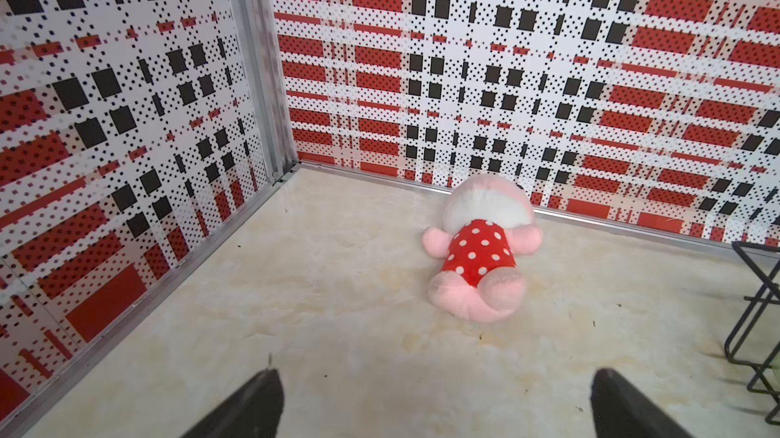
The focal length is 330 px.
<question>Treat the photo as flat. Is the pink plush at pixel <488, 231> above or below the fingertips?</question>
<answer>Above.</answer>
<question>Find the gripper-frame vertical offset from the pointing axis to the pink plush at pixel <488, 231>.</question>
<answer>Down by 9.3 centimeters.</answer>
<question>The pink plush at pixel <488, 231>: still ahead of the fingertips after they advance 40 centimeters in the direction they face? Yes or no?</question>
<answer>No.</answer>
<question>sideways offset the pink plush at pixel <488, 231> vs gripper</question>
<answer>Right by 6.0 centimeters.</answer>
